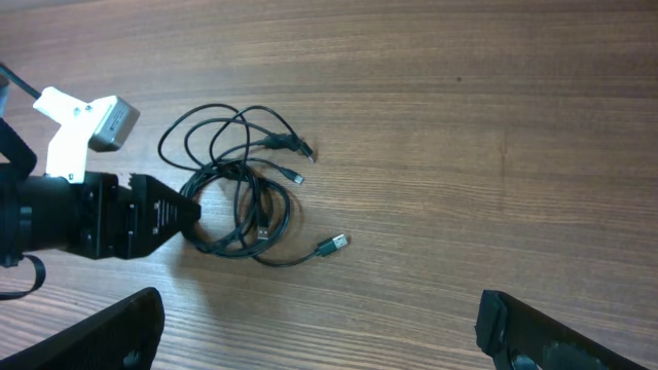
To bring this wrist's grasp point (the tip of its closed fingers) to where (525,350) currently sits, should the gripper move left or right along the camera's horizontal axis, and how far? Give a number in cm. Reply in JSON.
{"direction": "right", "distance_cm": 4.7}

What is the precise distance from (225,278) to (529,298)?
294 millimetres

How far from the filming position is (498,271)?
0.994ft

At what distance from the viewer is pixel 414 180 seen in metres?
0.354

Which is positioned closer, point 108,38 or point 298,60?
point 298,60

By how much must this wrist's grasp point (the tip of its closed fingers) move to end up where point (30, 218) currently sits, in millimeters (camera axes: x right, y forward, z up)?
(-201, 130, 12)

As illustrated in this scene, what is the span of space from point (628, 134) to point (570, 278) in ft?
0.525

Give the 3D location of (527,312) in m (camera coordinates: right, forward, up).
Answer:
(0.047, 0.077, -0.030)

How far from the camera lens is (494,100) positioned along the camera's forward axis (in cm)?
37.0

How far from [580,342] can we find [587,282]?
28.8cm

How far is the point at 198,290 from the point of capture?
35.8cm

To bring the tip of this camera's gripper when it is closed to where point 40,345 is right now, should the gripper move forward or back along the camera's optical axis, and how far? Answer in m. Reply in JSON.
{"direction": "back", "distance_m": 0.033}

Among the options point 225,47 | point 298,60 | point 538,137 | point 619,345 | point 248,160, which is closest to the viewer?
point 619,345

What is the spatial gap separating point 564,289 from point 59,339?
0.347 m

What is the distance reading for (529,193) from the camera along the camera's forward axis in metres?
0.323

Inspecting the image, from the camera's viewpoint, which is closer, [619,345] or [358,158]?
[619,345]

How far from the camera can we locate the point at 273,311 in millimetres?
332

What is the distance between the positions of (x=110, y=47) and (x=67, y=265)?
0.366 m

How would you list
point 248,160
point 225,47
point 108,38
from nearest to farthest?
point 248,160
point 225,47
point 108,38

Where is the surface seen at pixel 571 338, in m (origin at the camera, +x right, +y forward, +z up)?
(0.049, 0.066, -0.031)

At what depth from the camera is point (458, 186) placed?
34.1 cm

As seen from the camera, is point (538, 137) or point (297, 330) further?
point (538, 137)

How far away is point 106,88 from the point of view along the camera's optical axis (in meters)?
0.518

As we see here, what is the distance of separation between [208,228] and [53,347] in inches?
13.20

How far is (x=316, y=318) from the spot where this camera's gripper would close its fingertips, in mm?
246

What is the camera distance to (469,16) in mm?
422

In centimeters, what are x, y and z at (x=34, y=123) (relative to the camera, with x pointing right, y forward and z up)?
(-46.2, 52.3, 9.6)
